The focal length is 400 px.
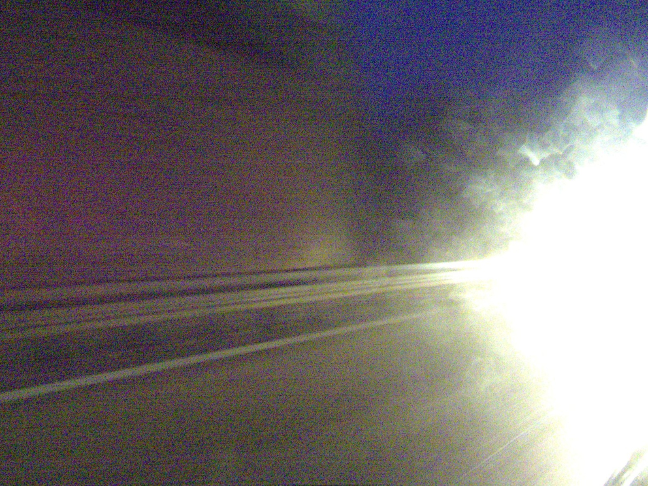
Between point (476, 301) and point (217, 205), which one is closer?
point (217, 205)

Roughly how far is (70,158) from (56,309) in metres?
1.97

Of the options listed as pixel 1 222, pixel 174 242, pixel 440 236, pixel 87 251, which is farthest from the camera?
pixel 440 236

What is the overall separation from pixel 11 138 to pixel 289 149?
13.9ft

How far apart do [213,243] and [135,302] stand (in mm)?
1653

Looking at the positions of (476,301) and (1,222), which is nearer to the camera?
(1,222)

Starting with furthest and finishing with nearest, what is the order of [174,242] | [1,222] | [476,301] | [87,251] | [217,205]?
[476,301], [217,205], [174,242], [87,251], [1,222]

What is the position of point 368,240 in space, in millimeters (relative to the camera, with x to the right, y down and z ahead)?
(1650, -94, 14670)

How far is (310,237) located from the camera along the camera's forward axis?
803cm

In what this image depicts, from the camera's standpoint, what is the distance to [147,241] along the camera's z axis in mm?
6051

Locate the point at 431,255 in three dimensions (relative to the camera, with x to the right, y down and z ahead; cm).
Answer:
(354, 38, 1310)

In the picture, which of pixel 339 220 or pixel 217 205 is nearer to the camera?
pixel 217 205

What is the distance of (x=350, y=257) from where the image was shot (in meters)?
11.0

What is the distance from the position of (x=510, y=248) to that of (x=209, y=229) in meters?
15.9

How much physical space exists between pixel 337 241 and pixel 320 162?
7.96 feet

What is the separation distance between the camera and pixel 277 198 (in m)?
7.58

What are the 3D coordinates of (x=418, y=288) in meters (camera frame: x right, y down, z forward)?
(2.61, 1.23, 11.09)

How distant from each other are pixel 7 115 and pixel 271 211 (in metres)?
3.96

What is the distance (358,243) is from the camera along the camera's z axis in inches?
552

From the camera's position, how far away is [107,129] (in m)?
5.76

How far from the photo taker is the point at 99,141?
5680 millimetres

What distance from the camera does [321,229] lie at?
8.29m

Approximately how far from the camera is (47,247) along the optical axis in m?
5.24
